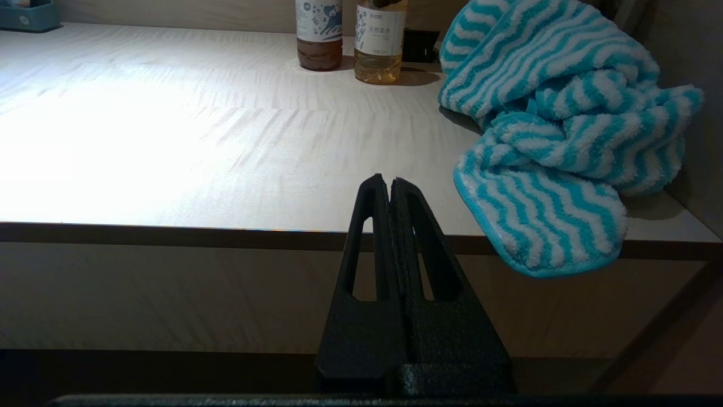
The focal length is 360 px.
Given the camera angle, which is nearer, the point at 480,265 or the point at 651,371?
the point at 480,265

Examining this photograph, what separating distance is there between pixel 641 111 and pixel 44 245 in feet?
1.484

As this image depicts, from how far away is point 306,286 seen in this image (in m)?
0.297

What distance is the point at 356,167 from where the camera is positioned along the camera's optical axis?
33.0 cm

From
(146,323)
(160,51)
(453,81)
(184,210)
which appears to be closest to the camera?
(184,210)

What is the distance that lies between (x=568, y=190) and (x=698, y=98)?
105mm

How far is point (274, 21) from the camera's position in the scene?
653 mm

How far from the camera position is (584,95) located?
0.944 feet

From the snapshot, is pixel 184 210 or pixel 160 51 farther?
pixel 160 51

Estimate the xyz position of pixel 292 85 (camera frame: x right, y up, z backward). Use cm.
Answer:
(-9.2, 15.7, -47.7)

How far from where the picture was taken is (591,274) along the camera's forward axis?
28.9 cm

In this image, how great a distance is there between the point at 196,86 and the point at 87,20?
392 millimetres

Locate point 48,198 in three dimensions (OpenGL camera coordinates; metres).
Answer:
(-0.239, 0.004, -0.274)

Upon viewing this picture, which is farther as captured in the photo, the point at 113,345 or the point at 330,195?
the point at 113,345

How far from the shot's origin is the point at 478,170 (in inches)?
12.58

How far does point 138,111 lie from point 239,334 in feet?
0.866

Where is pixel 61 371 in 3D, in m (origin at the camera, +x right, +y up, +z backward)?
(-0.322, -0.179, -0.384)

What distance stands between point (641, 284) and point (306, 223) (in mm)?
281

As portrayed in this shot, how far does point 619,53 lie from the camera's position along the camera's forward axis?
282 millimetres

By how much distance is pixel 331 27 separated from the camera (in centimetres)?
49.1

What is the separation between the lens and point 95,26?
0.641 m

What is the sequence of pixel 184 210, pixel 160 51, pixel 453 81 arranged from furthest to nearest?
pixel 160 51 → pixel 453 81 → pixel 184 210

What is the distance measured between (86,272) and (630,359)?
0.523m
